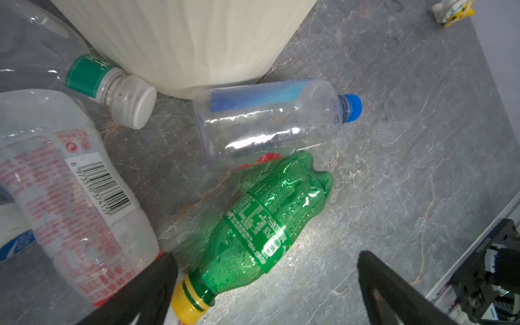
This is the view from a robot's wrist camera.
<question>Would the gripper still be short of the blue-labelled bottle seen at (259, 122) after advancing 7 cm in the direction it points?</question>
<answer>Yep</answer>
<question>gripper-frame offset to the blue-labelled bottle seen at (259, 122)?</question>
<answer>Left 0.2 cm, then up 4.6 cm, then forward 8.6 cm</answer>
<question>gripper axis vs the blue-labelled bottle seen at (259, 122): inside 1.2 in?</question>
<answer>Nope</answer>
